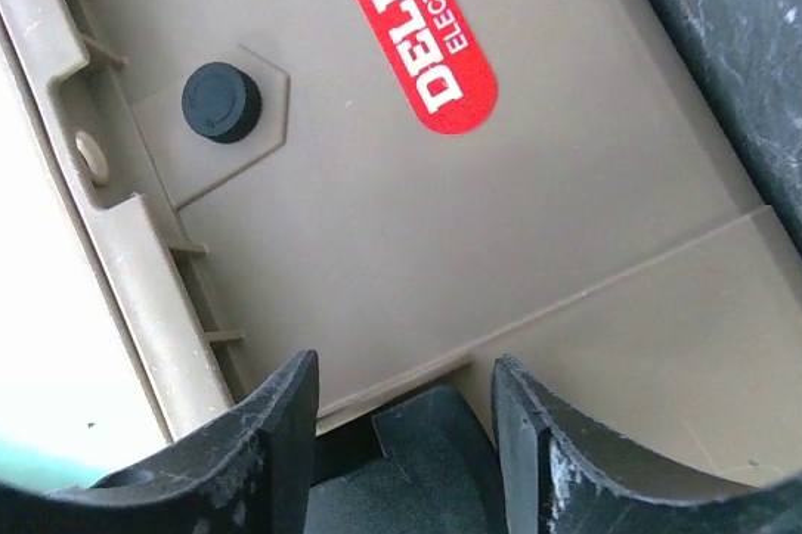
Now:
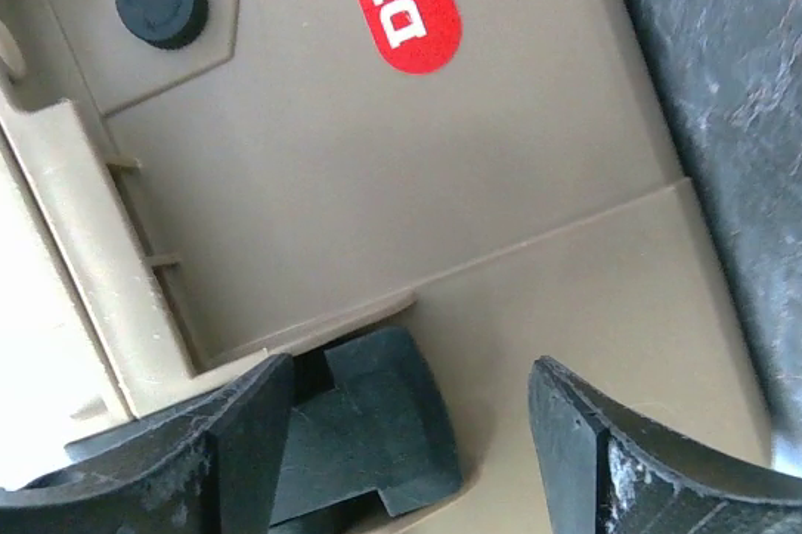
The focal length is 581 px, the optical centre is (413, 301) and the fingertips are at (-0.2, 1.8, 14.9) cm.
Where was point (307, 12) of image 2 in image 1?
[350, 92]
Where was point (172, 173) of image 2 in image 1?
[235, 255]
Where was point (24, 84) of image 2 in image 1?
[107, 188]
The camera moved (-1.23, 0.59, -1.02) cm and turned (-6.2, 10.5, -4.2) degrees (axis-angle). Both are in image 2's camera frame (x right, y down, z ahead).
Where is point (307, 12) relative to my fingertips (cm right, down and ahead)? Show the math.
Match in image 1: (350, 92)
Lens distortion: small
With the camera's turn undone = (350, 92) rotated by (6.2, -10.5, 4.2) degrees = (253, 0)
Disparity in x = 253 - 307 = -54 px
Pixels from centre = 253 - 413 = -160 px
Depth = (focal length · move right - pixels from centre · move ahead) / disparity = (581 · (-1.23) - (-160) · (-1.02)) / (-54) = (-714.63 - 163.2) / (-54) = -877.83 / (-54) = 16.3 cm
Right of the camera = (x - centre x) · depth / focal length = (307 - 413) · 16.3 / 581 = -3.0 cm
Down from the camera = (y - centre y) · depth / focal length = (12 - 301) · 16.3 / 581 = -8.1 cm
From the fingertips = (right, down, depth) - fingertips = (-3.0, -8.1, 16.3) - (-0.2, 1.8, 14.9) = (-2.8, -9.9, 1.4) cm
Would closing now pinch that exact spot? no
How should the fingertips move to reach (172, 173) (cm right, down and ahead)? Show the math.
Match in image 1: (235, 255)
Lens distortion: small
With the camera's turn undone = (235, 255) rotated by (6.2, -10.5, 4.2) degrees = (113, 166)
Disparity in x = 113 - 172 = -59 px
Pixels from centre = 113 - 413 = -300 px
Depth = (focal length · move right - pixels from centre · move ahead) / disparity = (581 · (-1.23) - (-300) · (-1.02)) / (-59) = (-714.63 - 306) / (-59) = -1020.63 / (-59) = 17.3 cm
Right of the camera ≈ -7.3 cm
Down from the camera ≈ -3.9 cm
From the fingertips = (right, down, depth) - fingertips = (-7.3, -3.9, 17.3) - (-0.2, 1.8, 14.9) = (-7.1, -5.7, 2.4) cm
Would closing now pinch that exact spot? no
